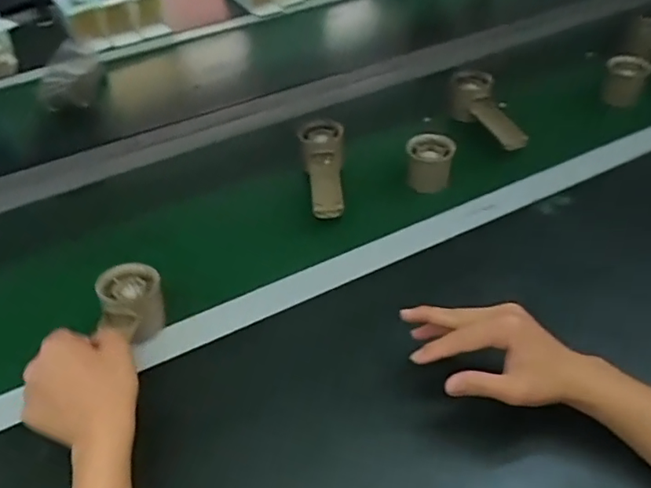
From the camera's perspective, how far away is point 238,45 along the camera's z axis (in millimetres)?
1694

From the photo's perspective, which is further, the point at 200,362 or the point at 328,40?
the point at 328,40

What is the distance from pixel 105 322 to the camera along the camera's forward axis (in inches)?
20.51

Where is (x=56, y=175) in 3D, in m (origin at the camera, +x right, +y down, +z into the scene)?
(-0.408, -0.104, 0.859)

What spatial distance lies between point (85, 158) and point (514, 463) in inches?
28.98

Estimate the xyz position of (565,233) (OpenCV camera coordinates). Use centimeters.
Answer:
(27.2, -1.2, 64.4)

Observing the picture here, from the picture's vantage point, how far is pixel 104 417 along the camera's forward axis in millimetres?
403

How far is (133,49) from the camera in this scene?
43.47 inches

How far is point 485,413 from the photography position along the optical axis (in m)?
0.47

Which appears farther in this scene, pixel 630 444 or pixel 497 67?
pixel 497 67

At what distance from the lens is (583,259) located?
0.61 meters

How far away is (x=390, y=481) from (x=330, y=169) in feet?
1.23

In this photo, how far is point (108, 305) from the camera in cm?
51.7

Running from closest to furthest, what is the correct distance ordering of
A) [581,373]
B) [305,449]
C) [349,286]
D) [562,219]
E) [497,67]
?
1. [581,373]
2. [305,449]
3. [349,286]
4. [562,219]
5. [497,67]

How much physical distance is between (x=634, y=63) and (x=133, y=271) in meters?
0.78

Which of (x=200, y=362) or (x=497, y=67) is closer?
(x=200, y=362)

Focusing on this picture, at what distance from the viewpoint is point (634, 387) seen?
0.43 meters

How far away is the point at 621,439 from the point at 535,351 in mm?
102

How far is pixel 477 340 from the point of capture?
436mm

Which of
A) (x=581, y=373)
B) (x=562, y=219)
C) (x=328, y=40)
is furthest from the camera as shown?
(x=328, y=40)

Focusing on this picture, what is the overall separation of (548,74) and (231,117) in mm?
570

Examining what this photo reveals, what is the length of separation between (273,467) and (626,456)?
0.924 feet

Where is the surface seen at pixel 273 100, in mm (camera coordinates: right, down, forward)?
(-86, -237, 935)
